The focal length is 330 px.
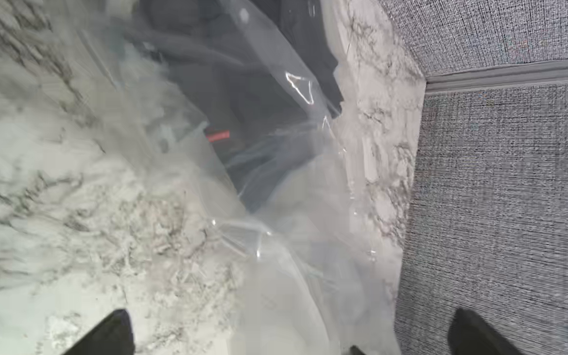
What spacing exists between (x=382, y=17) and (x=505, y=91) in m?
0.379

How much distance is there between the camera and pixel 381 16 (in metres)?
0.627

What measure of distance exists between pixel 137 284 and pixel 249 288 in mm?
149

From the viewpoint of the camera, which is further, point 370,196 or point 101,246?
point 370,196

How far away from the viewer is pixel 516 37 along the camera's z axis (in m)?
0.658

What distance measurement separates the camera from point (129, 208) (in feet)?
0.979

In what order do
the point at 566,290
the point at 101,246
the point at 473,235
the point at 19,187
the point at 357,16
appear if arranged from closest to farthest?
the point at 19,187 → the point at 101,246 → the point at 357,16 → the point at 566,290 → the point at 473,235

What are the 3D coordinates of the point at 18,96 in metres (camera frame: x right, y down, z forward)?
(-0.189, -0.055, 0.228)

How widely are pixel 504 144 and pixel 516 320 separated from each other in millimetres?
348

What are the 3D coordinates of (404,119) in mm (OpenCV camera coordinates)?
(284, -129, 756)

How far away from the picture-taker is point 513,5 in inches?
23.16

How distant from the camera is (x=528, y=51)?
68.7 cm

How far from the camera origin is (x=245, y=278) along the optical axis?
42.0 centimetres

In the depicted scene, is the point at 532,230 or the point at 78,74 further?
the point at 532,230

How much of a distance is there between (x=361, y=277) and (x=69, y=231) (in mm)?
524

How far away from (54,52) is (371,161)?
54.3cm

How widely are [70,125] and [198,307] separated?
218 millimetres

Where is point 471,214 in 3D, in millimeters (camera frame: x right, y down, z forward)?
(435, 76, 766)

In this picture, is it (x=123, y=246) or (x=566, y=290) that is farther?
(x=566, y=290)

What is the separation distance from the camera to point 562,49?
0.656 meters

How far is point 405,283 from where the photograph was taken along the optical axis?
82.6 centimetres

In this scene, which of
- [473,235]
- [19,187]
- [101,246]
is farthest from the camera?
[473,235]

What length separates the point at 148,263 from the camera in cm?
31.9
